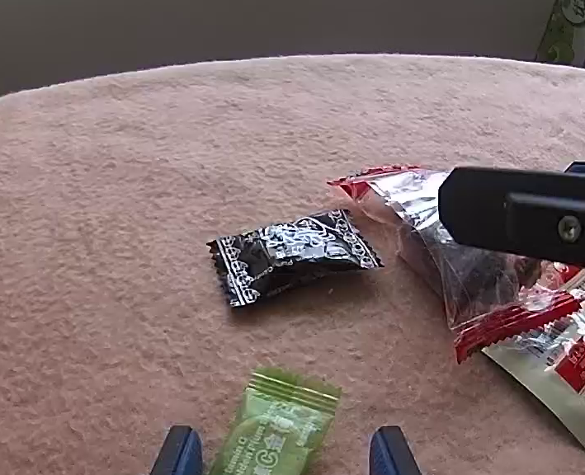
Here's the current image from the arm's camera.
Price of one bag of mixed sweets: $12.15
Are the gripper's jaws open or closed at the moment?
The gripper is open.

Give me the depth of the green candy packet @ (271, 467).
~0.112 meters.

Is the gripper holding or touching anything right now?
It doesn't appear to be holding anything, though a green packet lies between its fingertips.

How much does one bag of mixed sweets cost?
One bag of mixed sweets costs $12.15.

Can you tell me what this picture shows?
Several small wrapped sweets or snacks lie on a fuzzy pinkish cloth surface, with dark parts of a gripper visible at the edges.

